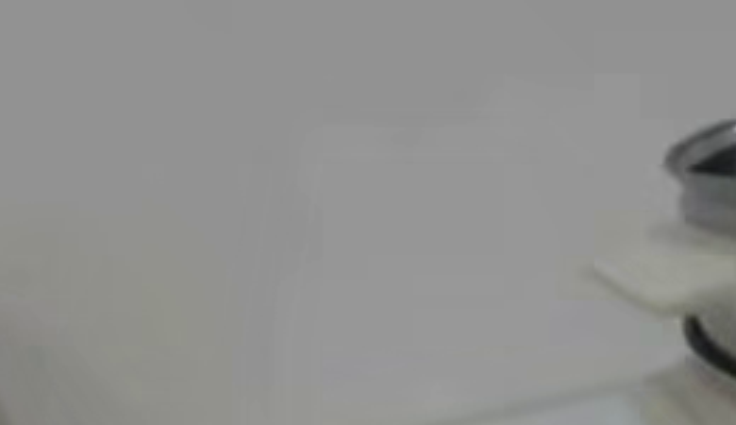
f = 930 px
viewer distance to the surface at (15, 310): 723 mm
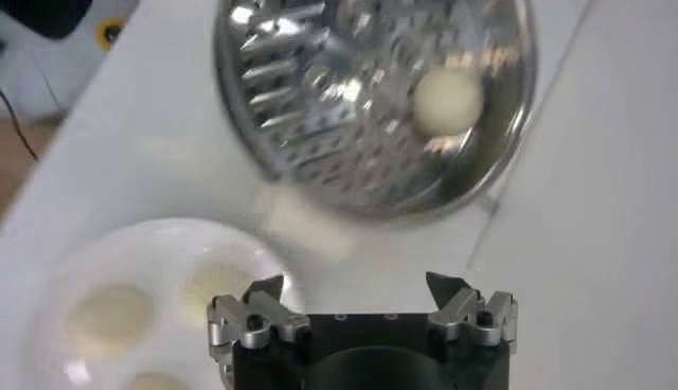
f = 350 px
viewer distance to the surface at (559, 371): 577 mm
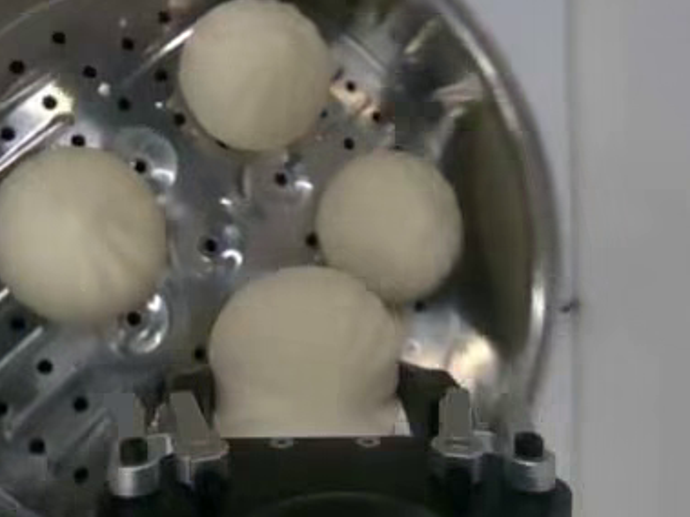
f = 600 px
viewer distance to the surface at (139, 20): 293 mm
